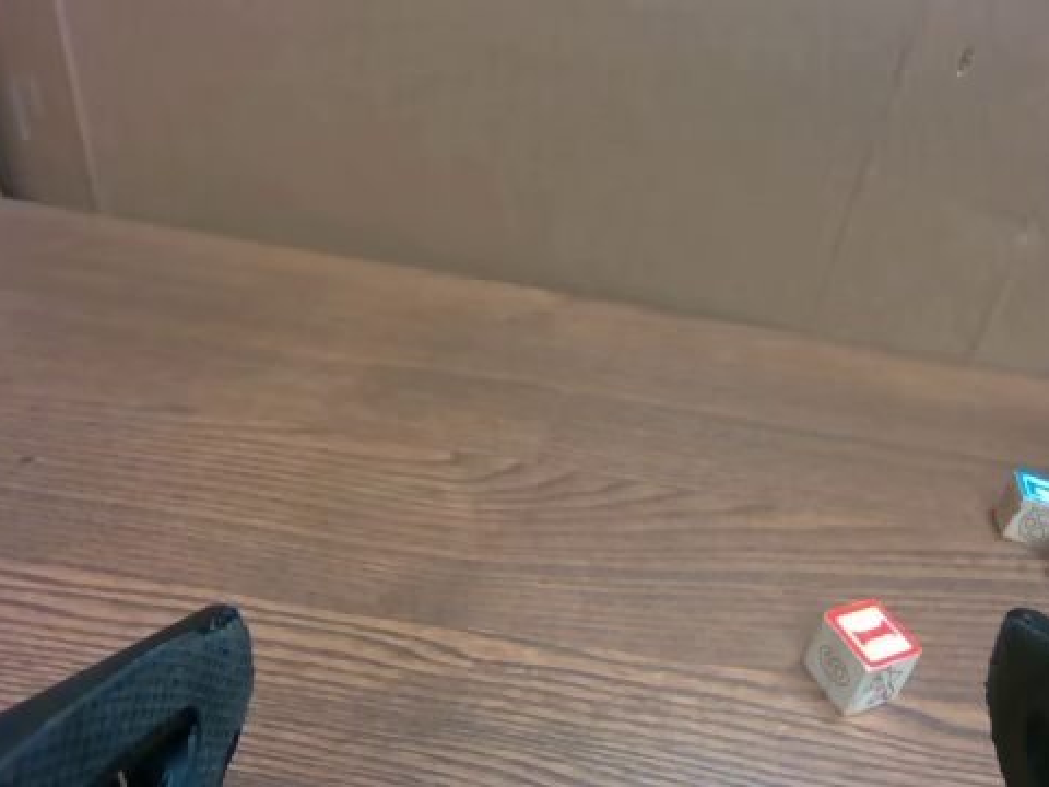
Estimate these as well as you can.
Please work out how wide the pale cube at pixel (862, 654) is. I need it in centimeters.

About 4.4 centimeters across.

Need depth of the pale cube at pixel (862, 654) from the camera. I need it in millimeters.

Its depth is about 279 millimeters.

